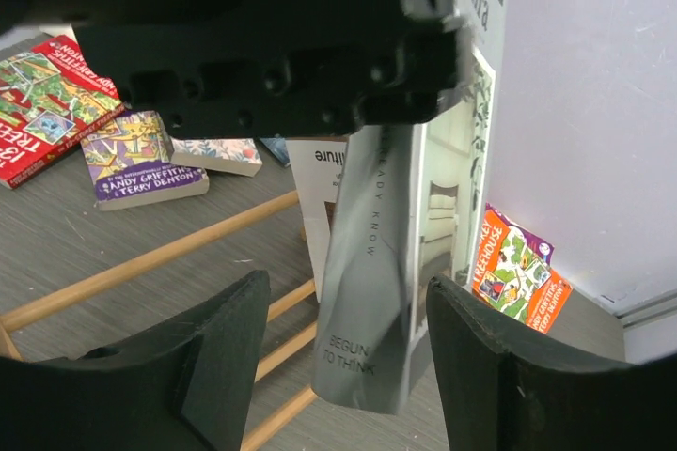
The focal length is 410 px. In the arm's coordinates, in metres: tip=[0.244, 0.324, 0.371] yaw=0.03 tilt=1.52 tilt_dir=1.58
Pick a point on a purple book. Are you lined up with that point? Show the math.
Purple book: at (134, 176)
Where the gripper would land if lowered straight down: (341, 284)
Offset right in the image ≈ -0.155 m
Offset up in the image ≈ 0.280 m
Image right, in the arm's axes = (cos(yaw), sin(yaw)) = (cos(0.03), sin(0.03)) = (1.000, 0.030)
Image up, in the arm's axes = (-sin(yaw), cos(yaw)) = (-0.030, 1.000)
Move = offset right × image right + offset up × image up = -0.155 × (1.000, 0.030) + 0.280 × (-0.030, 1.000) = (-0.163, 0.275) m
Target = tip + move = (0.244, 0.324) + (-0.163, 0.275) = (0.081, 0.599) m
Distance to move = √((-0.163)² + 0.275²) = 0.320 m
Lined up (within 0.02 m)? 0.320 ≥ 0.02, so no
